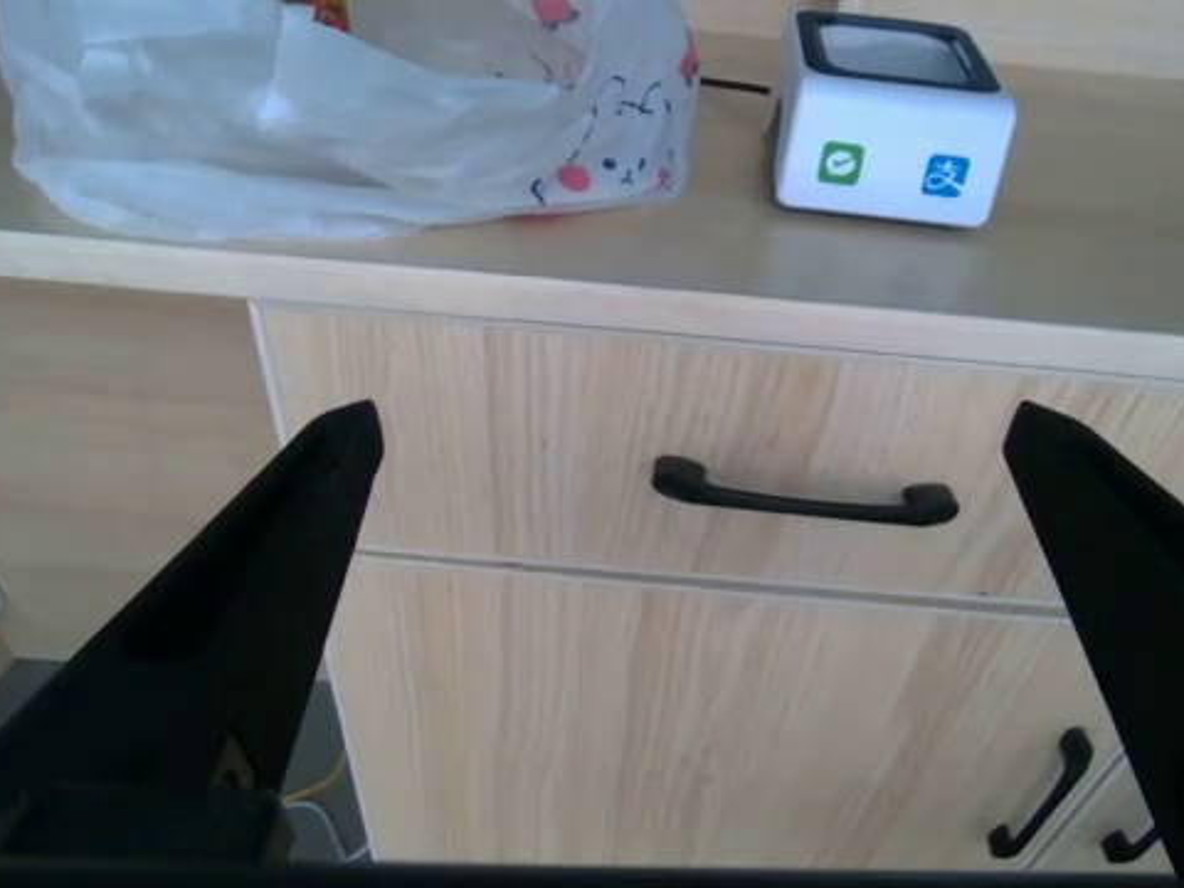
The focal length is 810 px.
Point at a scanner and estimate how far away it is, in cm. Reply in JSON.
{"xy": [889, 112], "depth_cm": 32.7}
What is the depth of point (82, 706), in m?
0.071
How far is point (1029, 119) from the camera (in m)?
0.449
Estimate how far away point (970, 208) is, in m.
0.343
